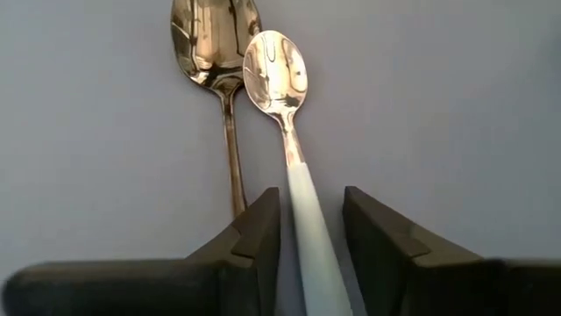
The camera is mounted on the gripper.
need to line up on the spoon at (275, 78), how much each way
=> left 1.2 centimeters, up 4.5 centimeters
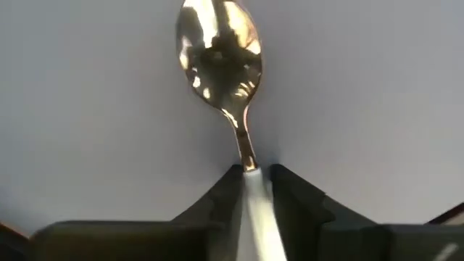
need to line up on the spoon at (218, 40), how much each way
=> left 1.5 centimeters, up 5.7 centimeters
